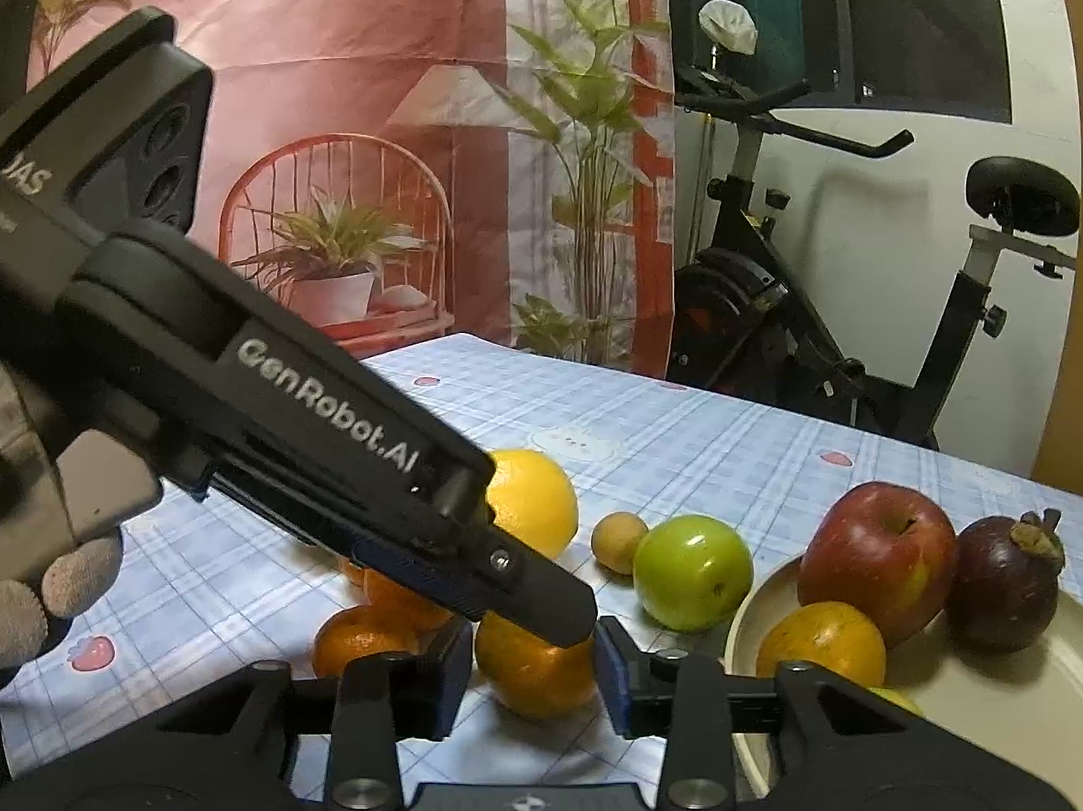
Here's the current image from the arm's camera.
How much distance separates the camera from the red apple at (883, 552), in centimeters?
16.5 cm.
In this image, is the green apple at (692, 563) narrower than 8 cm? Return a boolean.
True
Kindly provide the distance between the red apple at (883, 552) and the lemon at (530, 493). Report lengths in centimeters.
13.5 cm.
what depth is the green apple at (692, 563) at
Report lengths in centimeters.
20.1 cm.
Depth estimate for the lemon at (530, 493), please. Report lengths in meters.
0.228 m.
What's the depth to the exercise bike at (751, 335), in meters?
1.098 m.
